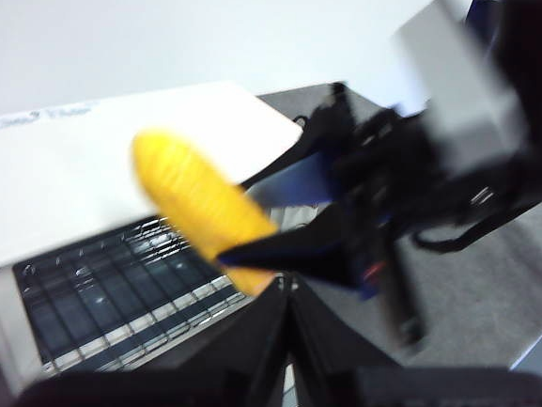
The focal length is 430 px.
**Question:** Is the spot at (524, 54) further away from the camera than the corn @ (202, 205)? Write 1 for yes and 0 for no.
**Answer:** 0

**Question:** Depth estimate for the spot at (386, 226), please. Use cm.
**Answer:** About 21.1 centimetres.

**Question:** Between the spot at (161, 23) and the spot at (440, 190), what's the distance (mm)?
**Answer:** About 725 millimetres.

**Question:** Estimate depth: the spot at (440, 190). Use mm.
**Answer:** About 208 millimetres.

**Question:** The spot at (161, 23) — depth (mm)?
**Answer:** About 792 millimetres.

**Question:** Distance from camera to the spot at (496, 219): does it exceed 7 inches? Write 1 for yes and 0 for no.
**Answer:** 1

